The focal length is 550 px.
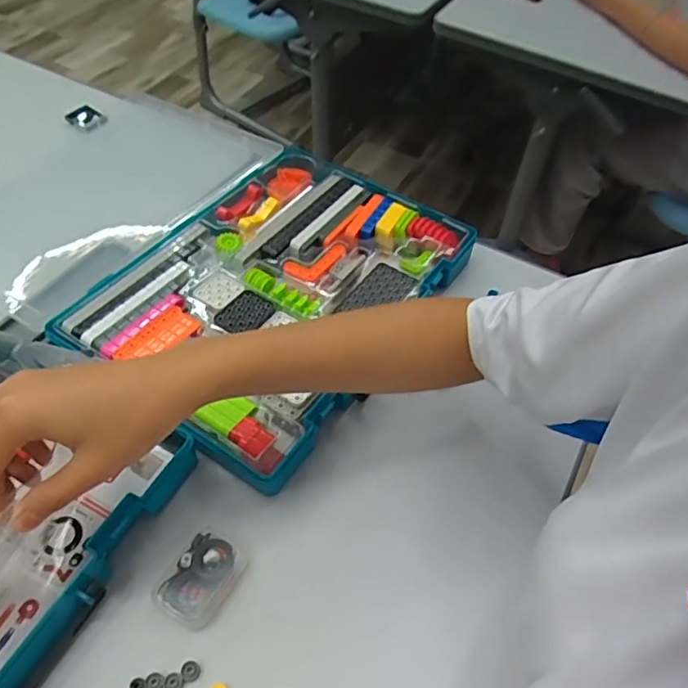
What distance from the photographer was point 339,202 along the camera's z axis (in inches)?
24.55

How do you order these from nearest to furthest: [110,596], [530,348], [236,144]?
[530,348] → [110,596] → [236,144]

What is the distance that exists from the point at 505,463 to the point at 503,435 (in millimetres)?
26

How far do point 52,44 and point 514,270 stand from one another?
191.1cm

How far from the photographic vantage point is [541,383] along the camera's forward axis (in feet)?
1.14

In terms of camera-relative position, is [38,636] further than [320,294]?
No

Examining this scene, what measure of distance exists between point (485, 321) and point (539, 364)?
0.200 ft

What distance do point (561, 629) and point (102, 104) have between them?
31.78 inches

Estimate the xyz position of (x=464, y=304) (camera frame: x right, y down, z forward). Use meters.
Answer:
(0.092, -0.030, 0.421)

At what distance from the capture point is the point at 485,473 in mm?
471

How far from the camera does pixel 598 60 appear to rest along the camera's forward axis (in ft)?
3.05

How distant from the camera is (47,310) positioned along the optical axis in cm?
54.7

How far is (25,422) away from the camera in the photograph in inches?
11.62

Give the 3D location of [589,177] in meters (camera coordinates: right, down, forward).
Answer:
(0.554, -0.374, 1.248)

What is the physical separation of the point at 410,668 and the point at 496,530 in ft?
0.41

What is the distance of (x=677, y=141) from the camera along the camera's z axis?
1.12 metres

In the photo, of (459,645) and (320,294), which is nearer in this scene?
(459,645)

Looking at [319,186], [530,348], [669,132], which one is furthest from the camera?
[669,132]

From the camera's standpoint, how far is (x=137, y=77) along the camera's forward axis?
1887mm

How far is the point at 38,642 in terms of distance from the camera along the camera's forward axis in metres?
0.36

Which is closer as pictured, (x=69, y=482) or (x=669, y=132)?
(x=69, y=482)

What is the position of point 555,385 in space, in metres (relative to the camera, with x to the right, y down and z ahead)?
(0.132, 0.026, 0.338)

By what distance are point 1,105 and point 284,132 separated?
4.067 feet
